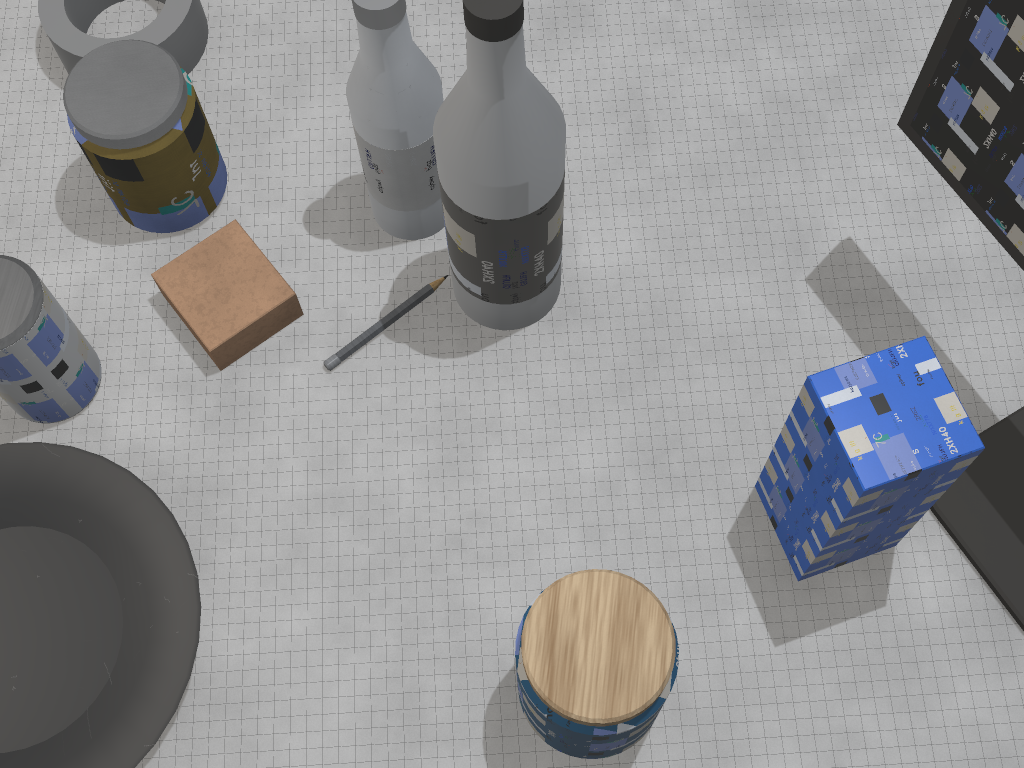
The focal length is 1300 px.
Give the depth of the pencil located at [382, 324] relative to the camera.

89.0 cm

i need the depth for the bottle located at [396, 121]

79.3 cm

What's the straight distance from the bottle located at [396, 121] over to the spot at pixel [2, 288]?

25.7 cm

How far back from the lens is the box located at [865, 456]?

66.1 cm

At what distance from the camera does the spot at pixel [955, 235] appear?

91.7 cm

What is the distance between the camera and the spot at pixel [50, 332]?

79.3 cm

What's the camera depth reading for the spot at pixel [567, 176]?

94.2 cm

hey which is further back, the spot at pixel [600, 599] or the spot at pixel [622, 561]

the spot at pixel [622, 561]

